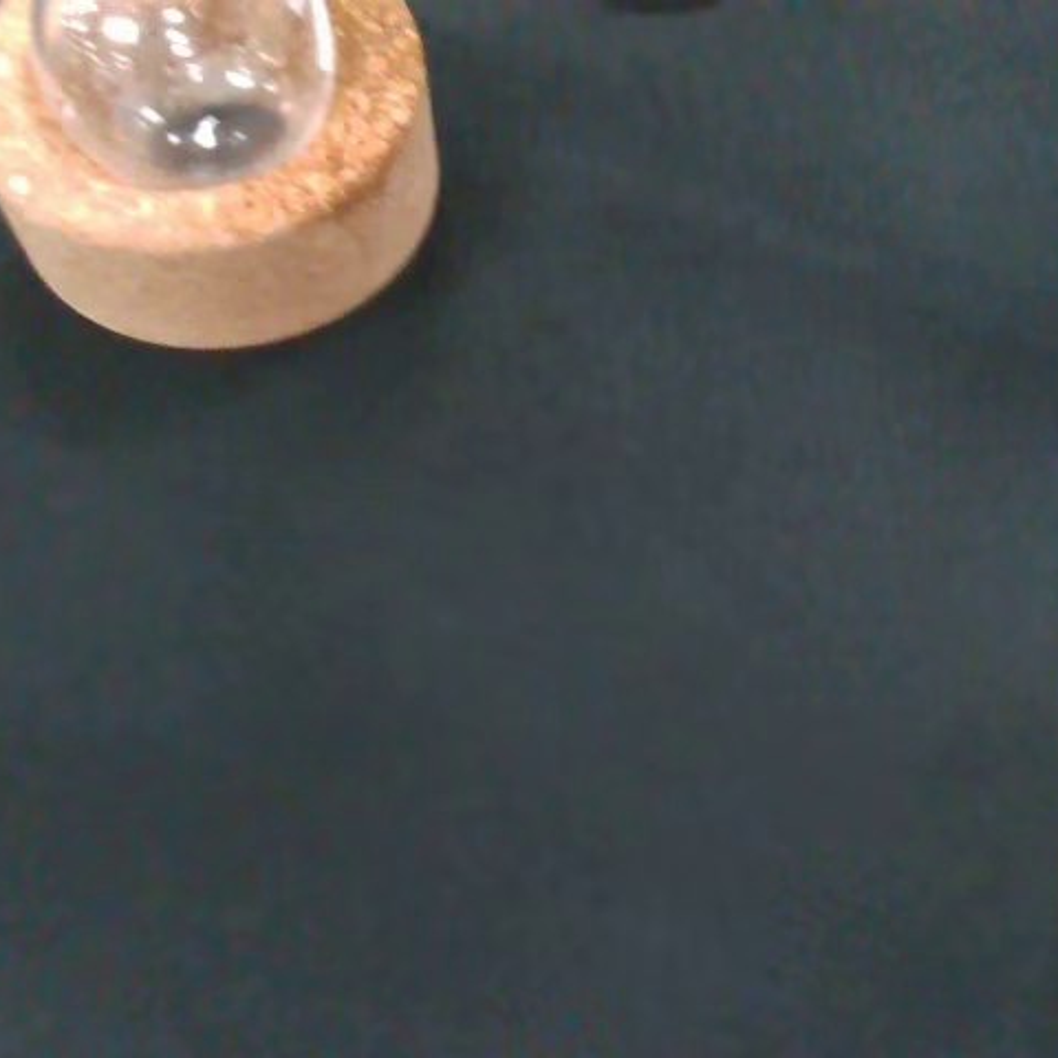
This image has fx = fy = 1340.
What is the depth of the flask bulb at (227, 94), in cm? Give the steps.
Physical span ≈ 4.4 cm
Opposite edges: (54, 94), (331, 94)
Apparent span = 331 − 54 = 277 px
Distance from the camera = focal length × physical span / apparent span = 1340 × 4.4 / 277 = 21.3 cm
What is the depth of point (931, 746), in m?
0.219
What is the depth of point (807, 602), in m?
0.229
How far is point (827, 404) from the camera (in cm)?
24.7
